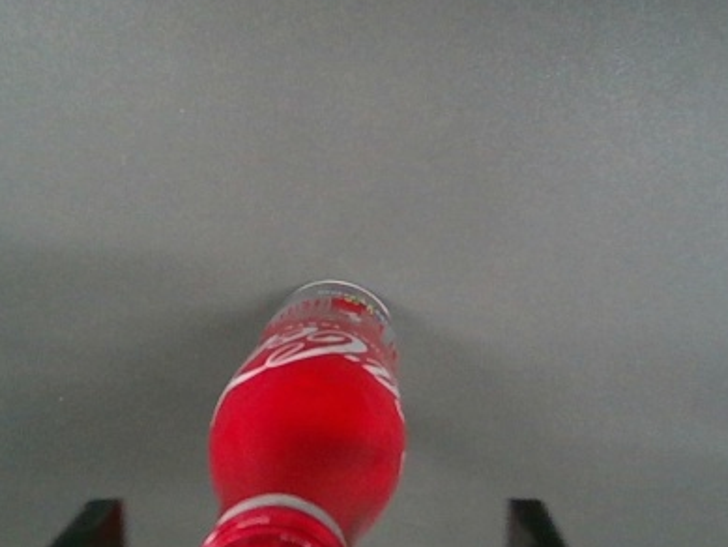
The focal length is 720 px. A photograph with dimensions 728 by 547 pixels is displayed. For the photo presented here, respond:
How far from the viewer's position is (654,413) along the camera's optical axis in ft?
0.968

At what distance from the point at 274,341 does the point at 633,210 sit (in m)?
0.160

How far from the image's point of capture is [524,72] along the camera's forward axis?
0.905 feet

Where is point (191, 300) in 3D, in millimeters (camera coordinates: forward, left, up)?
(285, 68, -11)

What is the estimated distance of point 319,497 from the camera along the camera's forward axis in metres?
0.150

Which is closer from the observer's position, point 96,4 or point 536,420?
point 96,4

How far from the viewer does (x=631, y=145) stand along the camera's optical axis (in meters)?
0.280

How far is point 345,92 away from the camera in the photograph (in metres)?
0.275

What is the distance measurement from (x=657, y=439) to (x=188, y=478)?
19.3 cm

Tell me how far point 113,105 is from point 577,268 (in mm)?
191

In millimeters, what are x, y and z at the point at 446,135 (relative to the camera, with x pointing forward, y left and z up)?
(279, -32, 53)

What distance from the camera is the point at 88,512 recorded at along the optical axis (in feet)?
0.444

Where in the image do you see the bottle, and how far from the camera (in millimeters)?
[304,516], 131 millimeters

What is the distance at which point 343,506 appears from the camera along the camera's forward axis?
0.153 m

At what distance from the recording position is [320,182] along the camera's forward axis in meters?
0.280

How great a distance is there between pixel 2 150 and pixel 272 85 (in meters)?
0.108
